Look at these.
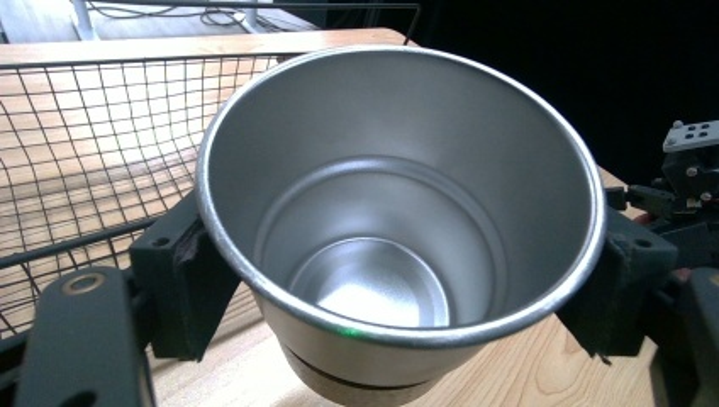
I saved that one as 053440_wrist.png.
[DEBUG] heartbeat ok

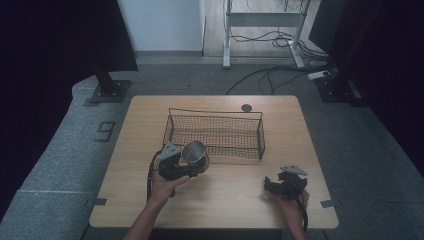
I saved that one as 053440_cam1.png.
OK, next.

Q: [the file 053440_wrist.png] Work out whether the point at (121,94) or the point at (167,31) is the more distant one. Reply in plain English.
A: Checking the point at (121,94) against the point at (167,31), the farther from the camera turns out to be the point at (167,31).
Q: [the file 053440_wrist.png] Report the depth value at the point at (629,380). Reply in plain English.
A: As far as I can tell, the point at (629,380) is 24.7 centimeters from the camera.
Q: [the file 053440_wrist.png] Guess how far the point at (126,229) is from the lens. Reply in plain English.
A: In camera coordinates, the point at (126,229) has a depth of 14.2 centimeters.
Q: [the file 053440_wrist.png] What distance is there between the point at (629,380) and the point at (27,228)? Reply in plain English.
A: The vector from the point at (629,380) to the point at (27,228) has a length of 39.8 centimeters.
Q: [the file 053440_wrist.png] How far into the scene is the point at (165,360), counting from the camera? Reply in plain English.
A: From where the picture was taken, the point at (165,360) is about 19.0 centimeters away.
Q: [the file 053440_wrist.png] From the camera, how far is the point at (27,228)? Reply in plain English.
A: The distance from the camera to the point at (27,228) is 22.1 centimeters.
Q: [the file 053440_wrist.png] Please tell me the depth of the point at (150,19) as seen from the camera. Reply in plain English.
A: The depth of the point at (150,19) is 175.6 centimeters.
